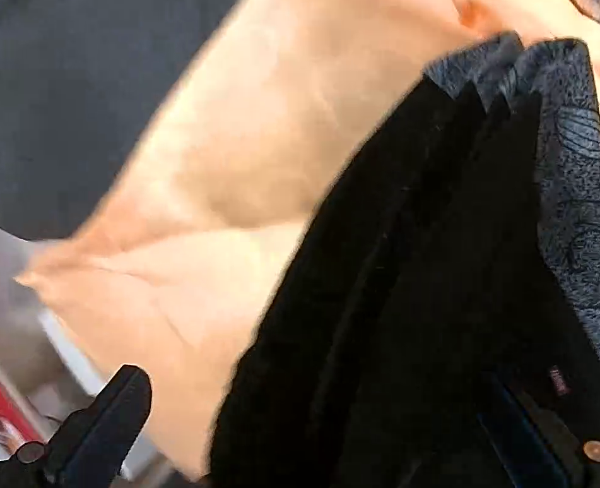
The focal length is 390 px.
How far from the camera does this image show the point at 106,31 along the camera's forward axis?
24.7 cm

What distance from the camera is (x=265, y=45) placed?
8.18 inches

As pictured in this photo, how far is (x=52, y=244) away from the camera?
340 millimetres

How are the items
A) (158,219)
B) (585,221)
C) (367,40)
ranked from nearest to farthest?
(585,221), (367,40), (158,219)

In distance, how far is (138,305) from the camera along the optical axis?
31.6cm

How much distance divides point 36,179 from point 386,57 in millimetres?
341

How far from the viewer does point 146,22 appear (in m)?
0.229

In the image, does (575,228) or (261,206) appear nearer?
(575,228)

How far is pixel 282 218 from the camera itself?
23.5 centimetres

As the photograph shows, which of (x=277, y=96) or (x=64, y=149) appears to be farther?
(x=64, y=149)

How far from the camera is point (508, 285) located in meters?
0.152

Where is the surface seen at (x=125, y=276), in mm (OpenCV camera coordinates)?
(-151, 27, 309)

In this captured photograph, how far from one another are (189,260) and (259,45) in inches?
6.14

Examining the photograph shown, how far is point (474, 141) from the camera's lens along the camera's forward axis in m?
0.142

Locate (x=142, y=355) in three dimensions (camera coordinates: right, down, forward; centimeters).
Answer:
(-15.2, 10.6, 33.8)

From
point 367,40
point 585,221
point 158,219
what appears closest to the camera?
point 585,221

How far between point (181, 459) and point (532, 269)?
0.413 meters

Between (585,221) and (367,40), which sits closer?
(585,221)

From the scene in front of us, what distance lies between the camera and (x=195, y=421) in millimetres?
353

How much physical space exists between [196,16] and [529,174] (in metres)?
0.216

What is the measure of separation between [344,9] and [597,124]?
152 mm

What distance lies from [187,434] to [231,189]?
28.1 cm

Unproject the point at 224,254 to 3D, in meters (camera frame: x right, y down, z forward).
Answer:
(-0.051, 0.007, 0.259)
